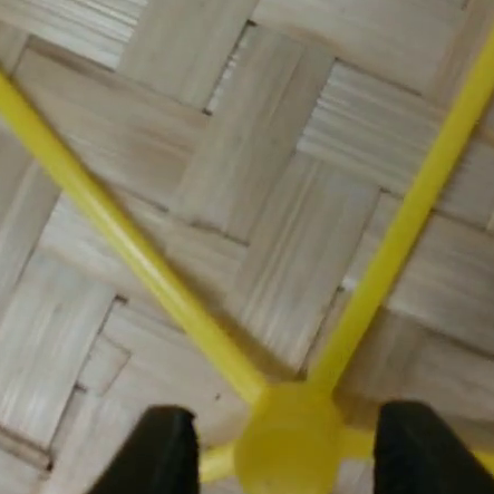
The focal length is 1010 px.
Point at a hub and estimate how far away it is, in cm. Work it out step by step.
Position in the image: (287, 447)
Opposite edges: (247, 428), (336, 471)
Size in pixels = sqrt((336 - 247)^2 + (471 - 428)^2) = 99 px
Actual size ≈ 1.4 cm
Distance = focal length * actual size / size in pixels = 1010 * 1.4 / 99 = 14.3 cm
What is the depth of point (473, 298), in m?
0.147
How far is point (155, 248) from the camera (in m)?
0.152
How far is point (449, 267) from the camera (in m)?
0.147
